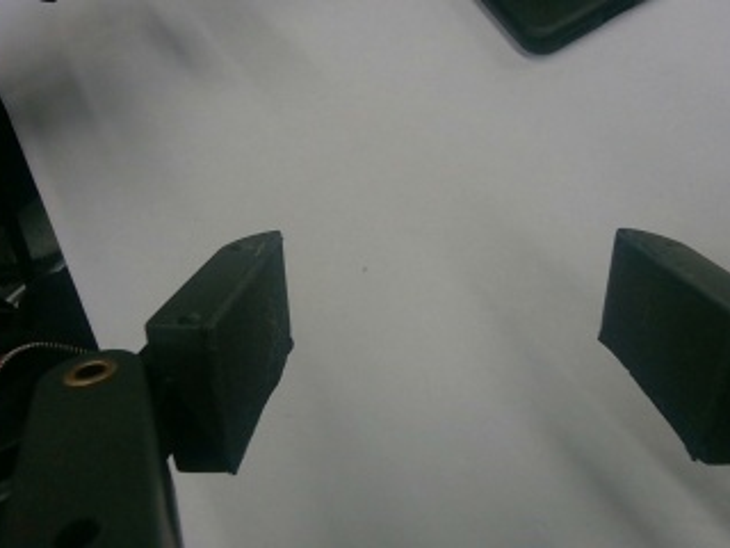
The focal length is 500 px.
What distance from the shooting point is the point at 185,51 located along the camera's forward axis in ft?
1.03

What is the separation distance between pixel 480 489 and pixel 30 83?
1.343 ft

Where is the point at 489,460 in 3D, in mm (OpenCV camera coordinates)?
(38, 57, 149)

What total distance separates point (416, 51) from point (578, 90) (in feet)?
0.27

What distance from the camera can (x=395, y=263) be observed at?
0.19m

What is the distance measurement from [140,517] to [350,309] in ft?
0.47

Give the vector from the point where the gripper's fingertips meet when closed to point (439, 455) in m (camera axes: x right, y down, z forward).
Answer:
(0.004, 0.049, 0.045)

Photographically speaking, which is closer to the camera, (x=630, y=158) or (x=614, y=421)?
(x=614, y=421)

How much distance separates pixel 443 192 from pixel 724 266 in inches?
3.95

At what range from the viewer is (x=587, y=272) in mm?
160

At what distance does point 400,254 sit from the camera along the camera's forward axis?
0.19 m

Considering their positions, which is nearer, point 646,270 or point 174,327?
point 174,327

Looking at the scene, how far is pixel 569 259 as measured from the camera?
16.4 cm

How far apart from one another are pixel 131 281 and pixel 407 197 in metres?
0.14

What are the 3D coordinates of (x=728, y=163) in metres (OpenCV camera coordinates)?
(0.123, -0.037, 0.156)

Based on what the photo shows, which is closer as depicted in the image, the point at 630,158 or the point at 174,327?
the point at 174,327

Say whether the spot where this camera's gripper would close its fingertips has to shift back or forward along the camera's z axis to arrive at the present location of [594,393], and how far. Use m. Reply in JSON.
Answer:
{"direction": "forward", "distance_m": 0.033}

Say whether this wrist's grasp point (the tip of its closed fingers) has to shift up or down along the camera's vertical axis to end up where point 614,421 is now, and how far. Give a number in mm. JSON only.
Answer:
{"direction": "down", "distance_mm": 35}

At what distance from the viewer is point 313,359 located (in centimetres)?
18.8

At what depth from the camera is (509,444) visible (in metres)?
0.15

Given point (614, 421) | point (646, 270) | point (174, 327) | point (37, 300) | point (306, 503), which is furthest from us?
point (37, 300)

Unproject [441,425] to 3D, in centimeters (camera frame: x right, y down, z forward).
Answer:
(2.5, 4.9, 15.9)

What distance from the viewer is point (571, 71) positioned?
0.645 feet

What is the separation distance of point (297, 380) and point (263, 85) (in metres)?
0.17

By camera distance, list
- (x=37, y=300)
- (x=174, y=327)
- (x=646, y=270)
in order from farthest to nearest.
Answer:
(x=37, y=300) → (x=646, y=270) → (x=174, y=327)

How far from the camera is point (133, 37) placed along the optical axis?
1.139 ft

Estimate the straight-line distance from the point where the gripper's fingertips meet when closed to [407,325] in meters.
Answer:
0.07
